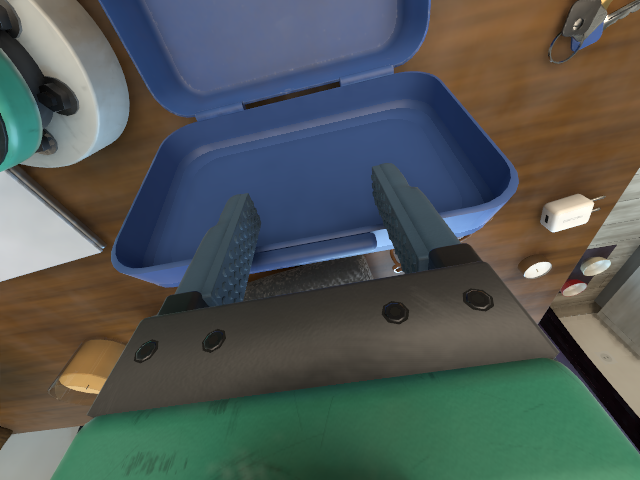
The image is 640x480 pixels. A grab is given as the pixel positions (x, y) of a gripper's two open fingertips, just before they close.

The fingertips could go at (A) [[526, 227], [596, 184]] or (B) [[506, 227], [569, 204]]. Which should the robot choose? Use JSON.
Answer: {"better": "A", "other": "finger_hits_object"}

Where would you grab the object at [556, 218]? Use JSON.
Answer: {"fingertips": [[534, 227], [591, 191]]}

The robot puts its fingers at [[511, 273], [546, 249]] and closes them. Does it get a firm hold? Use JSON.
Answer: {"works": true}

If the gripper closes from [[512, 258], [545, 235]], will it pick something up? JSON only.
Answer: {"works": false, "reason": "misses"}

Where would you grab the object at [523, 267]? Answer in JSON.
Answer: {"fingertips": [[513, 274], [552, 253]]}

